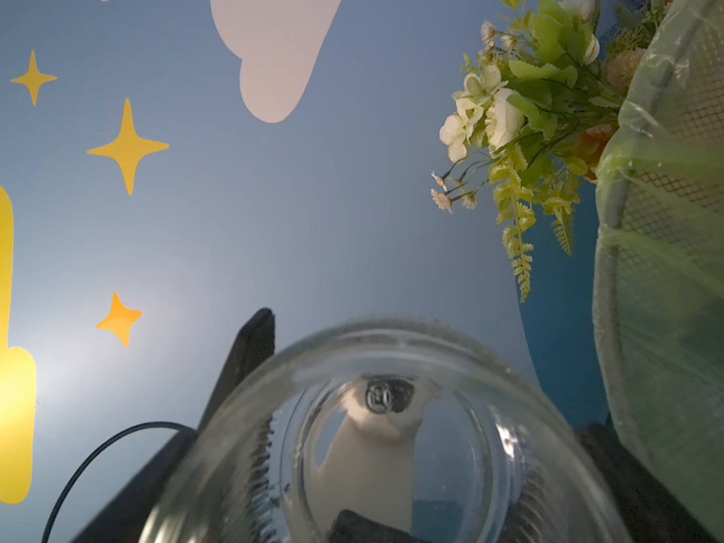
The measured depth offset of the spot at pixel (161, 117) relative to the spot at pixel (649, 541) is 466mm.
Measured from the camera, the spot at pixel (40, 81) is 533mm away.
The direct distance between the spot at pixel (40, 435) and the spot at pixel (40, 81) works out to 425mm.
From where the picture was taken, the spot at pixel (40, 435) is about 613mm away.
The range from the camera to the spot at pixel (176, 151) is 548mm.
